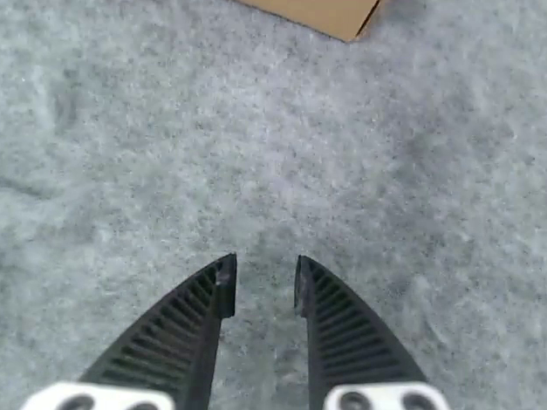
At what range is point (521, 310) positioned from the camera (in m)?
0.15

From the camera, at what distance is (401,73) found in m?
0.16

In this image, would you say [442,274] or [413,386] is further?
[442,274]

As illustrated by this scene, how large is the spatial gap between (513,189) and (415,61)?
0.07 meters

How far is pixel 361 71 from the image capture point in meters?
0.16

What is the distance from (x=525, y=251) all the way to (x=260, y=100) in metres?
0.12

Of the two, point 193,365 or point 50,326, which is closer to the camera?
point 193,365

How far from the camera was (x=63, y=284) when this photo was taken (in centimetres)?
13.4

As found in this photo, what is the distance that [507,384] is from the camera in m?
0.15

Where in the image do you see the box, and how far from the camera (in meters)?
[321, 9], 0.148 meters

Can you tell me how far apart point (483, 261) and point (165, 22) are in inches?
6.09

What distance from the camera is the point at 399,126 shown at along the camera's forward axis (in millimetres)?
157

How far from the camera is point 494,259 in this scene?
0.505 ft

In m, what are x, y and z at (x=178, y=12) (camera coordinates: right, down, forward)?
(-0.037, -0.075, 0.154)

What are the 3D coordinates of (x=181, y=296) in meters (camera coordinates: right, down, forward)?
(-0.025, 0.024, 0.106)

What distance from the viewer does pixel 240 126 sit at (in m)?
0.15

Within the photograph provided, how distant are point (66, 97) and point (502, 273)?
178mm
